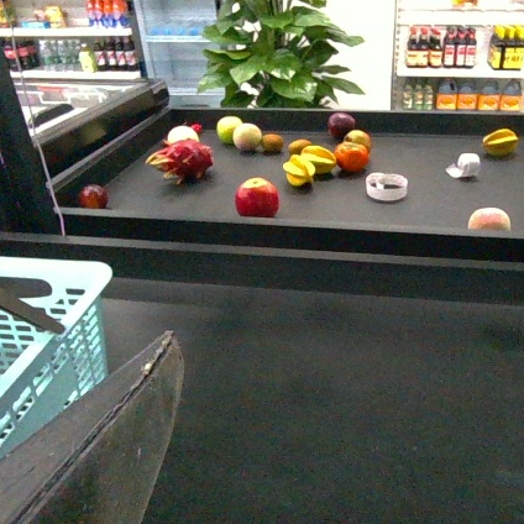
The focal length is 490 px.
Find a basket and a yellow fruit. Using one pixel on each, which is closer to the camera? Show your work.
Basket: pixel (27, 372), depth ≈ 45.6 cm
Yellow fruit: pixel (499, 143), depth ≈ 128.9 cm
Comparison: 45.6 < 128.9
Closer: basket
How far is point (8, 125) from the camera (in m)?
0.819
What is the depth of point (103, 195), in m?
1.103
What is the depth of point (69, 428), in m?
0.072
